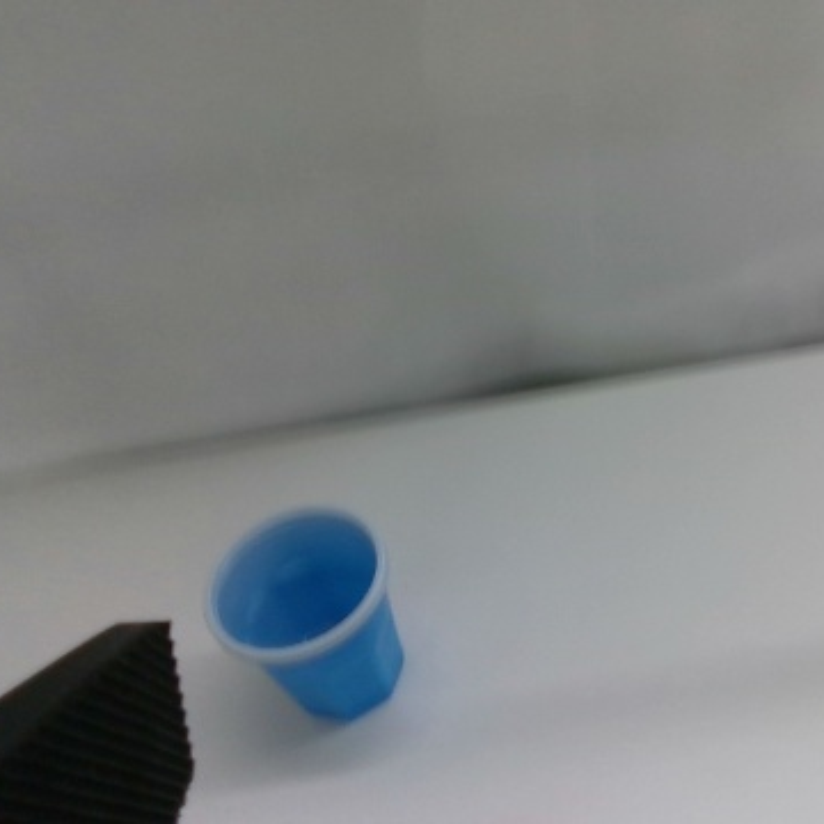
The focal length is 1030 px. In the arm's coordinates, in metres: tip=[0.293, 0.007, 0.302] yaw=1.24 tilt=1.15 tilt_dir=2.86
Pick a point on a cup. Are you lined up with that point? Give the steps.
Cup: at (310, 616)
Where the gripper would land if it went straight down: below the image
Error right in the image ≈ -0.144 m
Error up in the image ≈ 0.203 m
Image right, in the arm's axes = (cos(yaw), sin(yaw)) = (cos(1.24), sin(1.24)) = (0.325, 0.946)
Image up, in the arm's axes = (-sin(yaw), cos(yaw)) = (-0.946, 0.325)
Move = error right × image right + error up × image up = -0.144 × (0.325, 0.946) + 0.203 × (-0.946, 0.325) = (-0.239, -0.070) m
Goal = tip + move = (0.293, 0.007) + (-0.239, -0.070) = (0.054, -0.063) m
Distance to move = √((-0.239)² + (-0.070)²) = 0.249 m
Lined up (within 0.02 m)? 0.249 ≥ 0.02, so no
